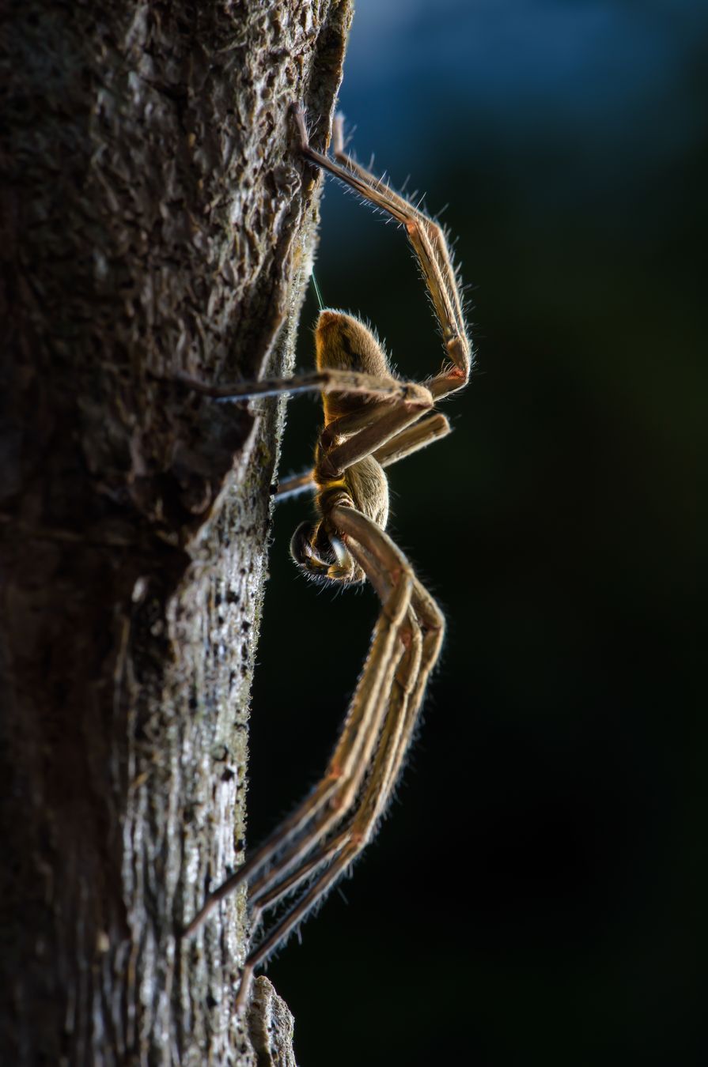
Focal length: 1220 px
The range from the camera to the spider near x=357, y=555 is 102 millimeters.
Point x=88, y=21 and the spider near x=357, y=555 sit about 47 millimeters from each other.
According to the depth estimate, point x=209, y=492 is 74 millimeters from the camera.
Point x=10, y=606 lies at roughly 69 millimeters from the camera.
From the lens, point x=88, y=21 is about 72 millimeters away.
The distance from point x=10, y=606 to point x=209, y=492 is 13 millimeters.
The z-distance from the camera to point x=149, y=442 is 72 millimeters.
